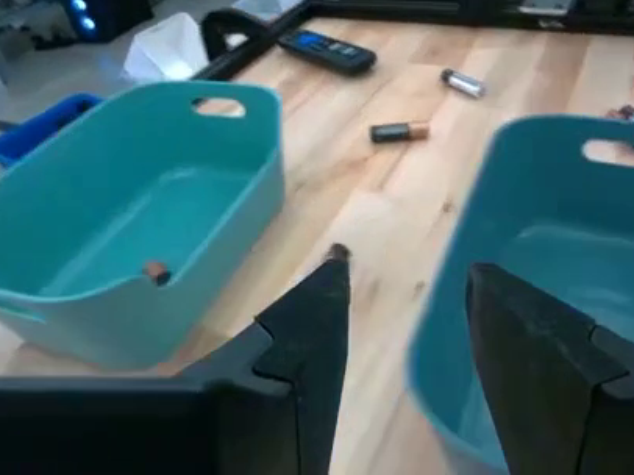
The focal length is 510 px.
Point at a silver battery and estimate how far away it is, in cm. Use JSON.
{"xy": [459, 82], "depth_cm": 48.9}
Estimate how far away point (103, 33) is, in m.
3.377
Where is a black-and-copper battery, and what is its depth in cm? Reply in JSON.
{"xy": [391, 132], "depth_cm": 43.2}
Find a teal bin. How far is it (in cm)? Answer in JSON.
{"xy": [150, 186], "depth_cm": 41.3}
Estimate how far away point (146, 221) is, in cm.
38.7
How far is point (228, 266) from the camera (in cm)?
32.3
